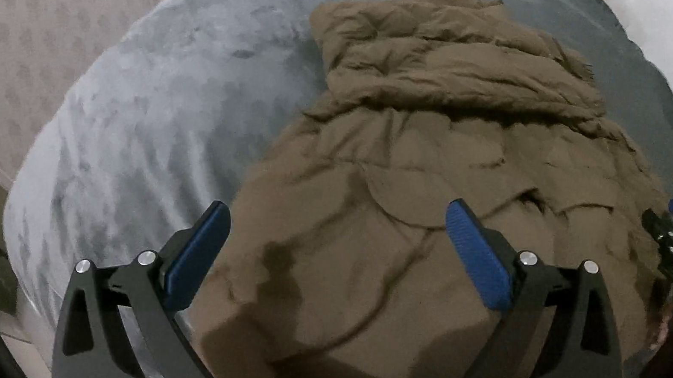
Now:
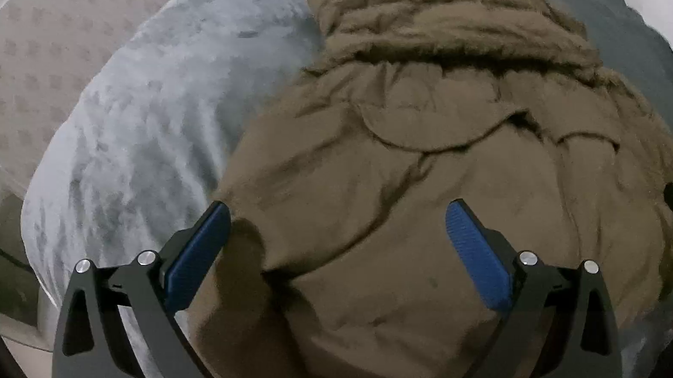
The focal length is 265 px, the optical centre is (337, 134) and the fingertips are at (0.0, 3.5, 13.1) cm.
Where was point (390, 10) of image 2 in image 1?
[400, 48]
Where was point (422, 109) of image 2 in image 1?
[428, 172]
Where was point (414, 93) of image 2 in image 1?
[420, 150]
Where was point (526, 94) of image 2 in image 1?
[532, 155]
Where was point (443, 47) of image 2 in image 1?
[454, 98]
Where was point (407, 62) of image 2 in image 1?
[414, 111]
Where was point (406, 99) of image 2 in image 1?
[411, 157]
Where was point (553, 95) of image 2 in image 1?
[558, 156]
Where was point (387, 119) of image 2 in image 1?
[392, 185]
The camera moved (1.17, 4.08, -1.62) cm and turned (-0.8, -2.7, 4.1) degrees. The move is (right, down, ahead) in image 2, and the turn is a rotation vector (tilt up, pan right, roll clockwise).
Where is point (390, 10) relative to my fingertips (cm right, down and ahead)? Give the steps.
Same point in image 1: (400, 48)
Lens distortion: too large to triangulate
Depth: about 26.0 cm
Right of the camera: about 5.7 cm
Down from the camera: about -13.4 cm
From the fingertips = (right, down, depth) - fingertips = (5.7, -13.4, 26.0) - (0.0, 3.5, 13.1) = (5.7, -16.9, 12.9) cm
If I closed now, would that point be between the fingertips? no
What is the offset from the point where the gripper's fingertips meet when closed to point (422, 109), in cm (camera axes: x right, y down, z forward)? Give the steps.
Same point in image 1: (428, 172)
Lens distortion: small
With the camera's turn undone = (428, 172) rotated by (0.8, 2.7, -4.1) degrees = (444, 162)
Disparity in y = 162 - 109 = 53 px
Pixels from centre = 162 - 134 = 28 px
Depth = (focal length * move down - pixels from centre * move ahead) / disparity = (265 * 4.08 - 28 * (-1.62)) / 53 = (1081.2 - (-45.36)) / 53 = 1126.56 / 53 = 21.3 cm
Right of the camera: about 7.1 cm
Down from the camera: about -2.1 cm
From the fingertips = (right, down, depth) - fingertips = (7.1, -2.1, 21.3) - (0.0, 3.5, 13.1) = (7.1, -5.6, 8.2) cm
If I closed now, would that point be between the fingertips? no
